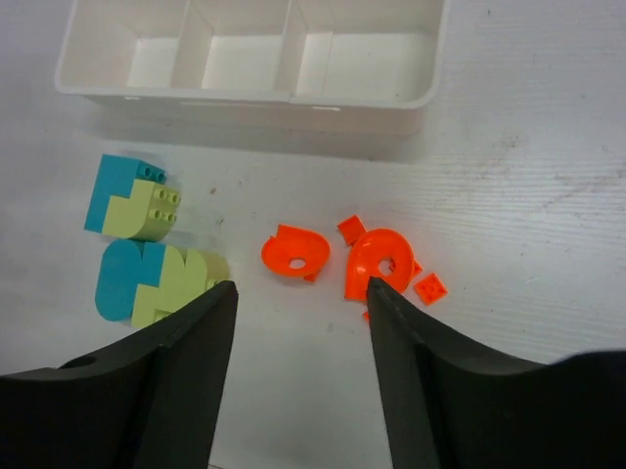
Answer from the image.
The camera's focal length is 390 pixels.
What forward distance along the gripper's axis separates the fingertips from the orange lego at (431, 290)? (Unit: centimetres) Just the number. 5.5
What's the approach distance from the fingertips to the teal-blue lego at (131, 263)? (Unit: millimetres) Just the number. 92
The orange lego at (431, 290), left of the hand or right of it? right
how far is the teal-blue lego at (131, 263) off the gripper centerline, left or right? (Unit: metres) 0.133 left
